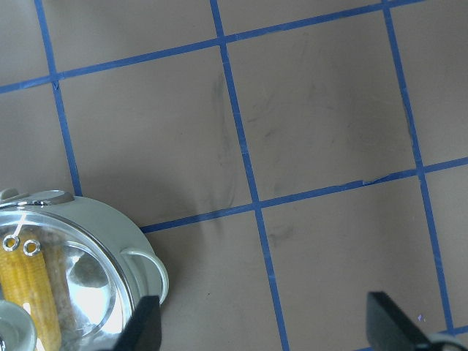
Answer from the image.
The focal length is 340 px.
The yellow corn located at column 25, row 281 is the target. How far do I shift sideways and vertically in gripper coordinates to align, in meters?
0.267 m left, then 0.092 m down
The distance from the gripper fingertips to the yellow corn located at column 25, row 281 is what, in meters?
0.371 m
